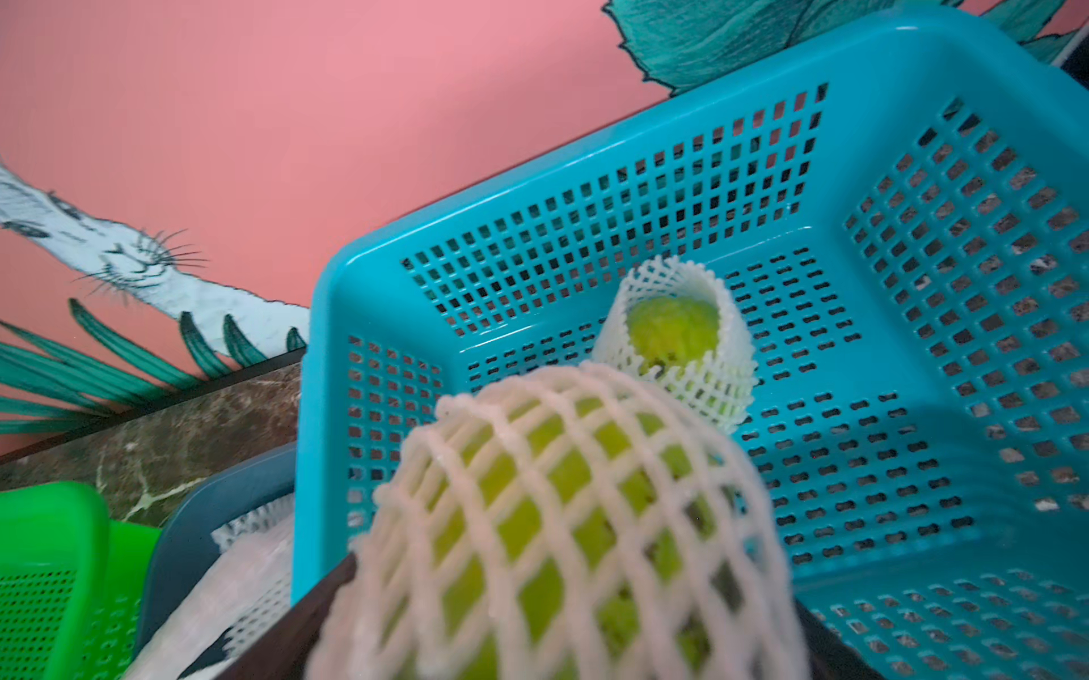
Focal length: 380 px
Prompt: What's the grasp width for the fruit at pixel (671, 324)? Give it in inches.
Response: About 1.5 inches, judging by the image.

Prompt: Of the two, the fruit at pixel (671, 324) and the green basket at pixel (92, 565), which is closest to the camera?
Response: The fruit, it seems.

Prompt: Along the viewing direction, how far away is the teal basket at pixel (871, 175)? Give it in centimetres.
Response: 21.9 centimetres or so.

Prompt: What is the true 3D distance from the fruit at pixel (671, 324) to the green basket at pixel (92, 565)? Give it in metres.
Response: roughly 0.348 metres

